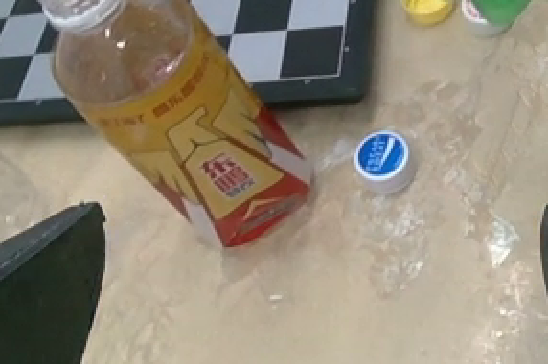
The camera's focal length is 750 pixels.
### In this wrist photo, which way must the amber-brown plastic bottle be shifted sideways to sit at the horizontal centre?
right

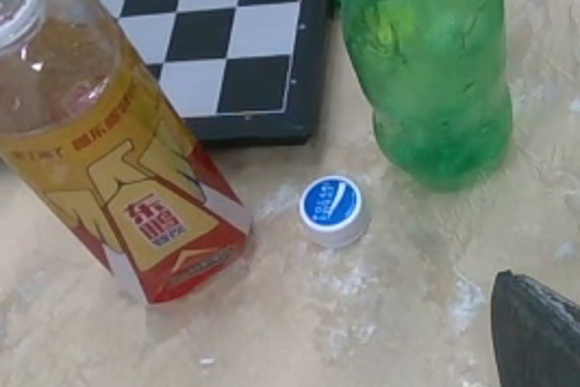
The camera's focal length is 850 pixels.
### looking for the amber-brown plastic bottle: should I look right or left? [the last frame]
left

